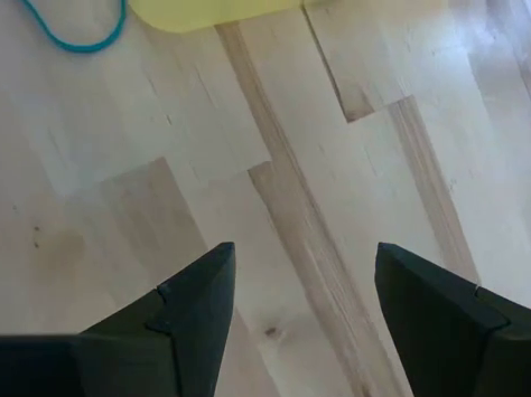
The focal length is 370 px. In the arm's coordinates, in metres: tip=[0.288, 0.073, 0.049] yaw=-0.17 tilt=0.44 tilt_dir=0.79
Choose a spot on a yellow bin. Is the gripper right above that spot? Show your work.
Yellow bin: pixel (171, 21)
Spot straight below the gripper: (265, 240)
Gap right in the image ≈ -0.043 m
Gap up in the image ≈ 0.094 m
Image right, in the arm's axes = (cos(yaw), sin(yaw)) = (cos(-0.17), sin(-0.17)) = (0.986, -0.169)
Image up, in the arm's axes = (-sin(yaw), cos(yaw)) = (0.169, 0.986)
Move = gap right · image right + gap up · image up = -0.043 · (0.986, -0.169) + 0.094 · (0.169, 0.986) = (-0.027, 0.100) m
Target = tip + move = (0.288, 0.073) + (-0.027, 0.100) = (0.261, 0.173) m
Length of the move = √((-0.027)² + 0.100²) = 0.104 m
Lined up (within 0.02 m)? 0.104 ≥ 0.02, so no
